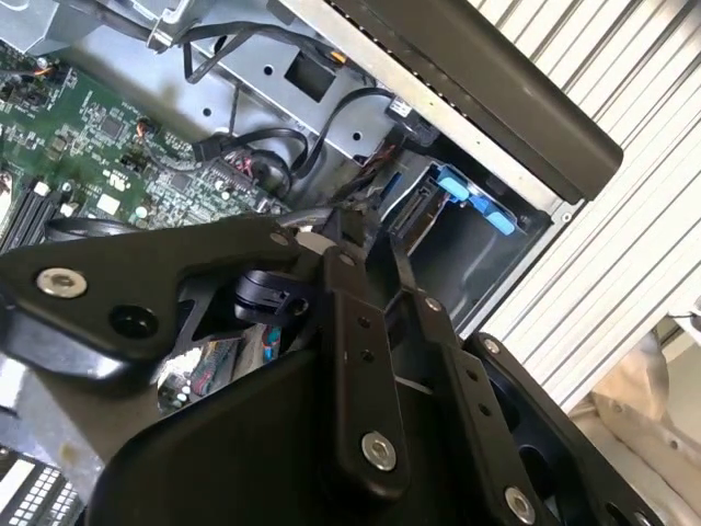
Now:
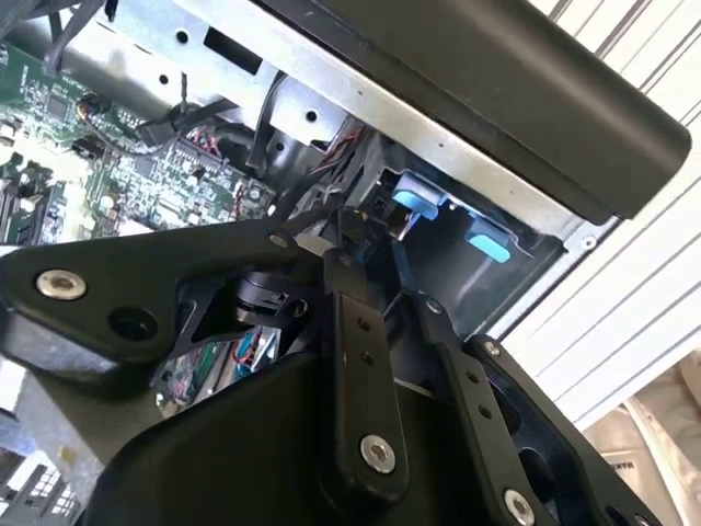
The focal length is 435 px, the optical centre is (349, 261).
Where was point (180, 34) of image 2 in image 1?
[266, 69]
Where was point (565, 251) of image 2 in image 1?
[552, 223]
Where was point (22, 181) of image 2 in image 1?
[63, 189]
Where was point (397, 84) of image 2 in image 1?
[454, 100]
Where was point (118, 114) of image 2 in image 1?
[166, 136]
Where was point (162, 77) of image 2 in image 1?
[206, 110]
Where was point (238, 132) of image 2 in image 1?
[270, 157]
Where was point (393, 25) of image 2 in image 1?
[457, 64]
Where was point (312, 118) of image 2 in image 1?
[357, 138]
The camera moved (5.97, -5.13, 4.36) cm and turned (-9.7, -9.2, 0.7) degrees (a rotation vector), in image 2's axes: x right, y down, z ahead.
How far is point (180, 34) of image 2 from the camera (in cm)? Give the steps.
Match in image 1: (266, 69)
Lens distortion: small
Corrected for the turn = (266, 69) rotated by (9.7, 9.2, -0.7) degrees = (330, -22)
Disparity in x = 330 - 180 = 150 px
Pixels from centre = 330 - 349 = -19 px
Depth = (focal length * move right - pixels from centre * move ahead) / disparity = (435 * 5.97 - (-19) * 4.36) / 150 = (2596.95 - (-82.84)) / 150 = 2679.79 / 150 = 17.9 cm
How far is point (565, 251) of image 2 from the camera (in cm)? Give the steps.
Match in image 1: (552, 223)
Lens distortion: small
Corrected for the turn = (552, 223) rotated by (9.7, 9.2, -0.7) degrees = (652, 136)
Disparity in y = 136 - 251 = -115 px
Pixels from centre = 136 - 261 = -125 px
Depth = (focal length * move down - pixels from centre * move ahead) / disparity = (435 * (-5.13) - (-125) * 4.36) / (-115) = (-2231.55 - (-545)) / (-115) = -1686.55 / (-115) = 14.7 cm
